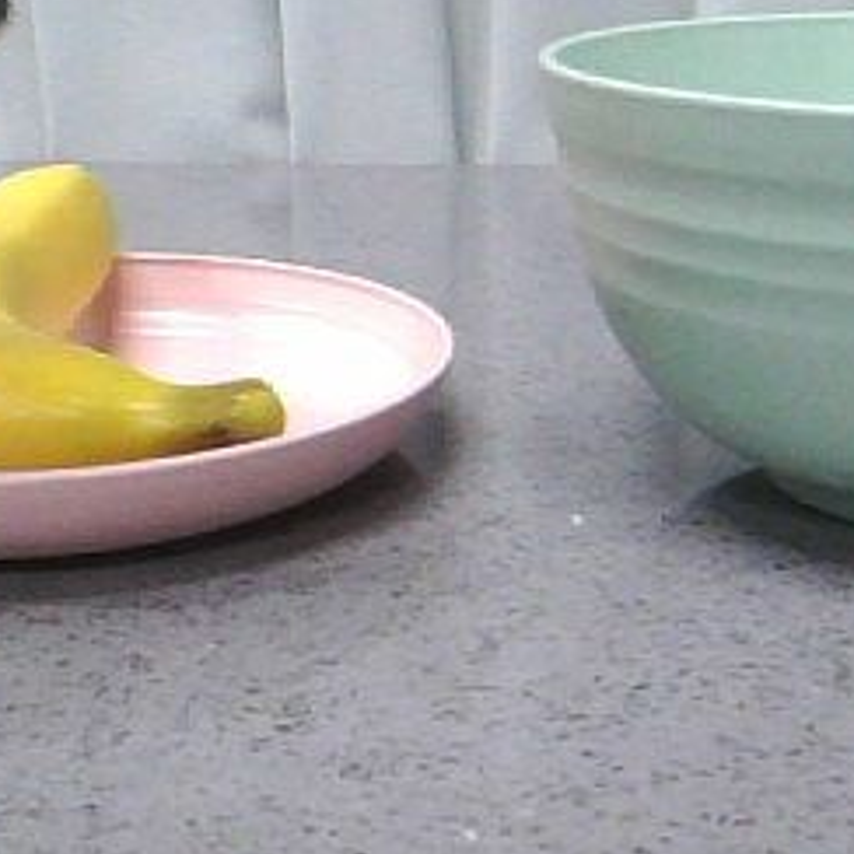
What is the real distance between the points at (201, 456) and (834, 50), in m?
0.230
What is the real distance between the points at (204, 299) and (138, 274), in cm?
2.1
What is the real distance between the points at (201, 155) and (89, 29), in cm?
7.5
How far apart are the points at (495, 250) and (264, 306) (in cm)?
37.4
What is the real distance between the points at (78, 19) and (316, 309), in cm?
40.1
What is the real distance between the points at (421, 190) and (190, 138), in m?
0.114
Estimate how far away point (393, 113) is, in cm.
82.4
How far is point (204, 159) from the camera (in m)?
0.835
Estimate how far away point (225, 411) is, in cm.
34.8
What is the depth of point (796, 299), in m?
0.321
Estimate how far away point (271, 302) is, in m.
0.500
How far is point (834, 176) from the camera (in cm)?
30.4
